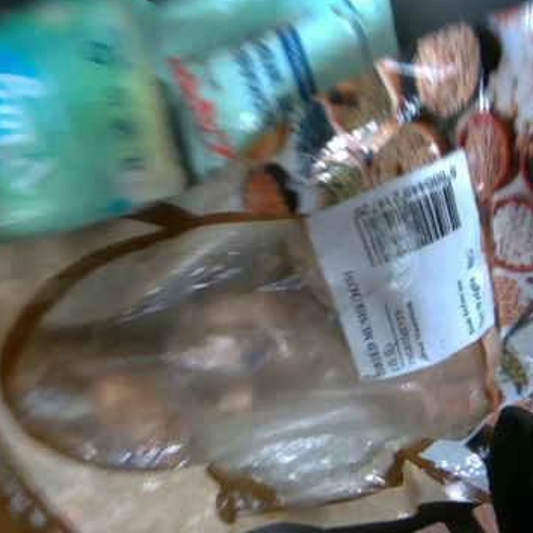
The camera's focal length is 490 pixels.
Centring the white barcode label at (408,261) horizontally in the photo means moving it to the left.
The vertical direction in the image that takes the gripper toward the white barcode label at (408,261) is up.
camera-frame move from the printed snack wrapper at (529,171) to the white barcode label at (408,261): 1.1 in left, 0.8 in down and 0.2 in forward
